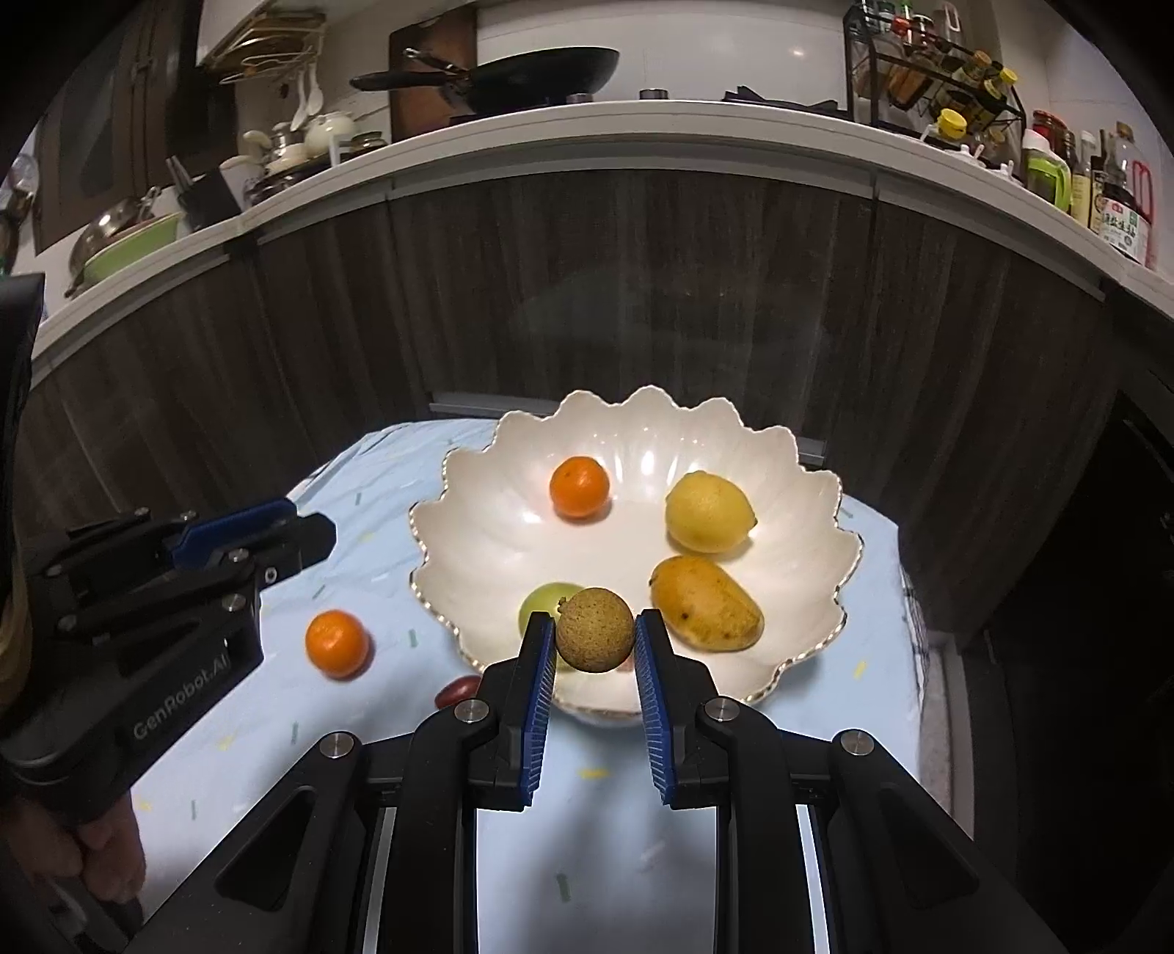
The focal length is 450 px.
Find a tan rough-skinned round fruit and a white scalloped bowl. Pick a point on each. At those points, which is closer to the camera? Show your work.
Tan rough-skinned round fruit: pixel (596, 627), depth ≈ 11.2 cm
White scalloped bowl: pixel (495, 538), depth ≈ 32.9 cm
Compare the depths: 11.2 < 32.9
Answer: tan rough-skinned round fruit
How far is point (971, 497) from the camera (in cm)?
47.3
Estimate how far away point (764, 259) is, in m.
0.40
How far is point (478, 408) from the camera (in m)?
0.64
